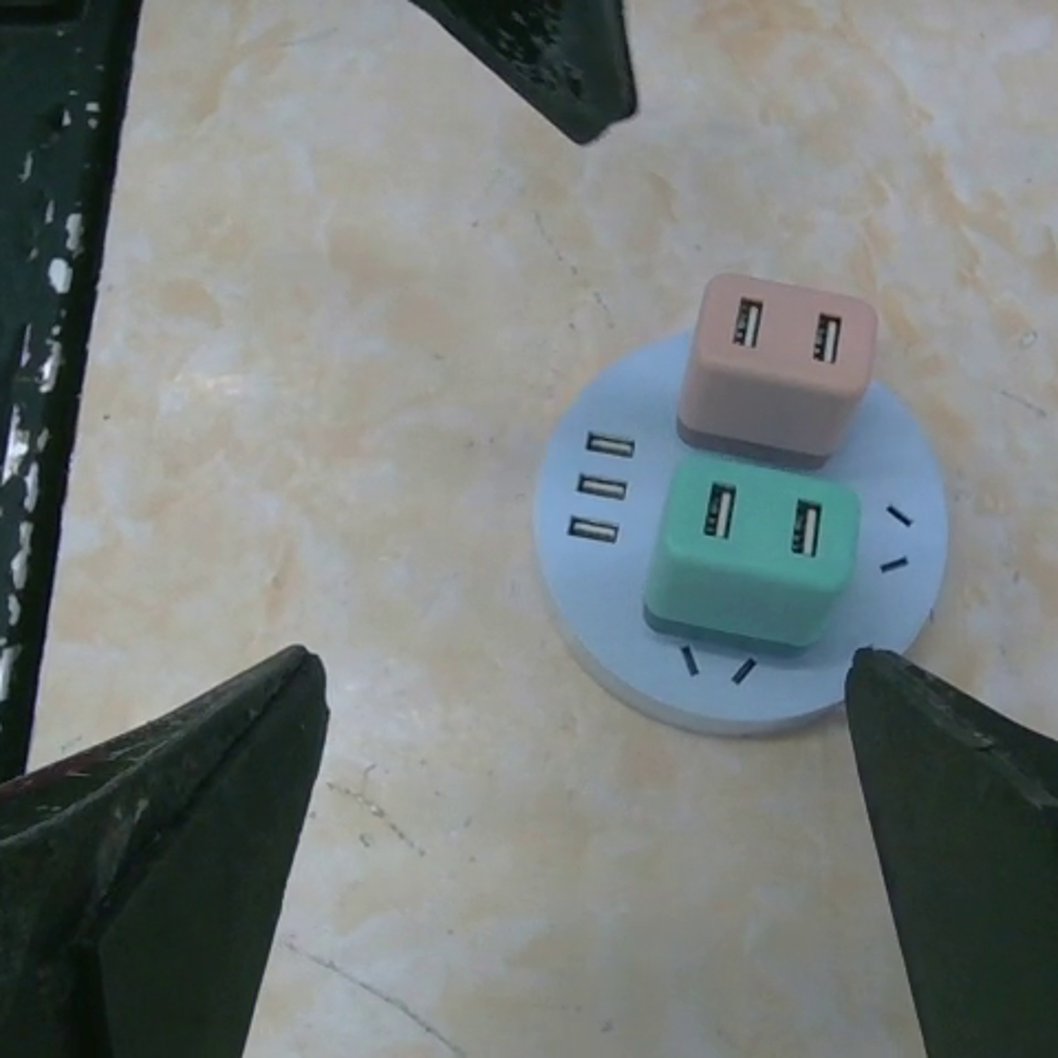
After spinning the image a half circle, would the round white socket hub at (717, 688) lie right or left of centre?
Answer:
left
If this photo were flipped vertically, which side would the round white socket hub be on, left or right?
Answer:
right
Suppose the teal plug gets bumped rightward in the photo. Does that move it toward the centre?
Answer:
no
